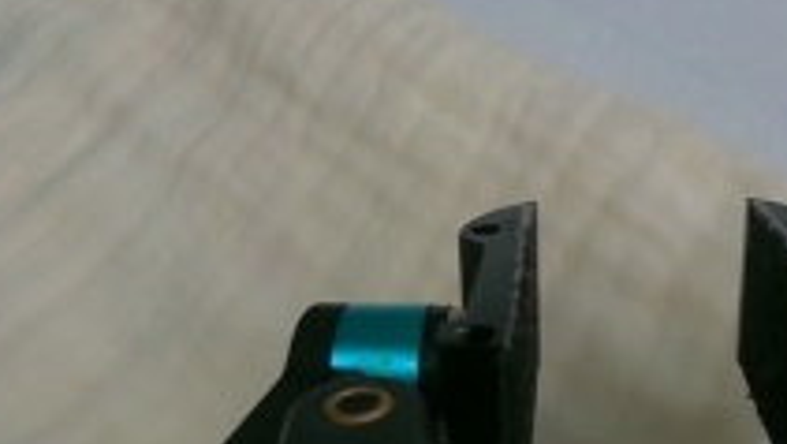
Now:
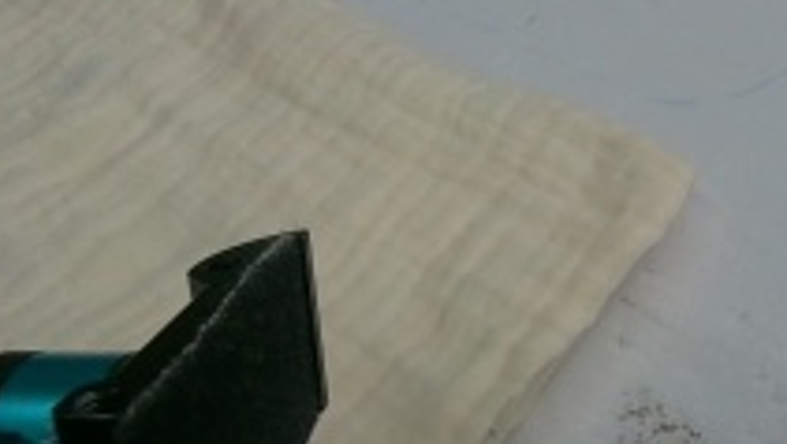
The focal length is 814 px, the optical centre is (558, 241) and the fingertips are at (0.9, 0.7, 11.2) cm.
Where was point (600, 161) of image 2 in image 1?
[726, 203]
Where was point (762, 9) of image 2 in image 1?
out of view
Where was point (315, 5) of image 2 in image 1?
out of view
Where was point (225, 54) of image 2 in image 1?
[195, 14]
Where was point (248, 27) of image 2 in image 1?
out of view
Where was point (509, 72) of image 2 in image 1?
[589, 59]
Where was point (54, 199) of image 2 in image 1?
out of view
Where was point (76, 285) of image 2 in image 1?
out of view
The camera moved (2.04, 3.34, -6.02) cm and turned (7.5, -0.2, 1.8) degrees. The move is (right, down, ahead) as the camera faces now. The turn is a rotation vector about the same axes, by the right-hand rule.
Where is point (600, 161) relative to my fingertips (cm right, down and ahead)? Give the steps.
Same point in image 1: (726, 203)
Lens distortion: small
Corrected for the turn = (726, 203) rotated by (-7.5, 0.2, -1.8) degrees = (730, 304)
Shift in y = 304 - 161 = 143 px
Pixels from centre = 304 - 241 = 63 px
Depth = (focal length * move down - pixels from centre * move ahead) / shift = (814 * 3.34 - 63 * (-6.02)) / 143 = (2718.76 - (-379.26)) / 143 = 3098.02 / 143 = 21.7 cm
Right of the camera = (x - centre x) * depth / focal length = (600 - 558) * 21.7 / 814 = 1.1 cm
Down from the camera = (y - centre y) * depth / focal length = (161 - 241) * 21.7 / 814 = -2.1 cm
Offset = (right, down, depth) - fingertips = (1.1, -2.1, 21.7) - (0.9, 0.7, 11.2) = (0.2, -2.8, 10.5) cm
Between the fingers? no
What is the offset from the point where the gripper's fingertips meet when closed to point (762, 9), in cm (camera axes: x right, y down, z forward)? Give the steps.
Same point in image 1: out of view, so can't triangulate
Estimated depth ~ 25.9 cm
Right of the camera = (x - centre x) * depth / focal length = (762 - 558) * 25.9 / 814 = 6.5 cm
Down from the camera = (y - centre y) * depth / focal length = (9 - 241) * 25.9 / 814 = -7.4 cm
Offset = (right, down, depth) - fingertips = (6.5, -7.4, 25.9) - (0.9, 0.7, 11.2) = (5.6, -8.1, 14.7) cm
Between the fingers? no
